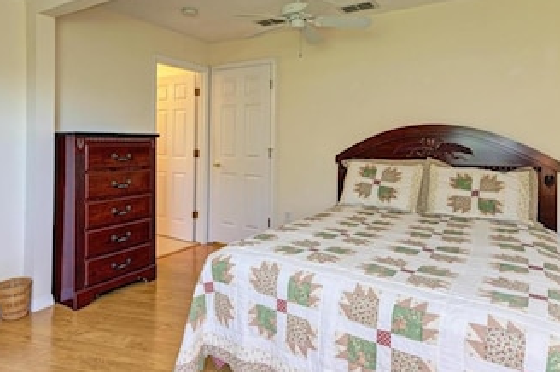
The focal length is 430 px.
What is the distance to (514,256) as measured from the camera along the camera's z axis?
227 centimetres

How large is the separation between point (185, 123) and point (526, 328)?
4.00 metres

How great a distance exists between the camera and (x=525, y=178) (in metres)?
3.16

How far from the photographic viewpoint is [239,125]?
4.62 m

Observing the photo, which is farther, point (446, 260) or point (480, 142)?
point (480, 142)

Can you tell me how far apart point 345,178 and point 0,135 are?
106 inches

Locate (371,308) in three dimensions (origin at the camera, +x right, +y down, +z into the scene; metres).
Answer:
(0.34, 0.46, 1.81)

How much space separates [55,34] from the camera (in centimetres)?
302

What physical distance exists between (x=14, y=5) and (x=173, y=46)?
168 cm

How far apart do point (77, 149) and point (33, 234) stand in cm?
72

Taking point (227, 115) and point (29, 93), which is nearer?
point (29, 93)

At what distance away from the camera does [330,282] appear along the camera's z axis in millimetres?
1913

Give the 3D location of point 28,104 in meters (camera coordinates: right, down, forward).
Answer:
(-1.88, -0.60, 2.90)

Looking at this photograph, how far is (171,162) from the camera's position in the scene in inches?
198

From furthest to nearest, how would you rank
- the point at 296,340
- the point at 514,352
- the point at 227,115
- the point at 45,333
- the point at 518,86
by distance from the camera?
1. the point at 227,115
2. the point at 518,86
3. the point at 45,333
4. the point at 296,340
5. the point at 514,352

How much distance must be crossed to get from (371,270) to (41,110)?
2.52 m

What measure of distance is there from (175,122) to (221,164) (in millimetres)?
788

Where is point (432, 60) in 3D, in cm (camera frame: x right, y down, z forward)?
(122, -106, 359)

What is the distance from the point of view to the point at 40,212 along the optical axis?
3.03m

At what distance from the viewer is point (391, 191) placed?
340 cm

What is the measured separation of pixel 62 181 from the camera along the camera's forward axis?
120 inches

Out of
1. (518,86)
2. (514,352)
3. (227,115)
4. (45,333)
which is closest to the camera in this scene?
(514,352)

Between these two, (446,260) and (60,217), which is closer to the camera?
(446,260)
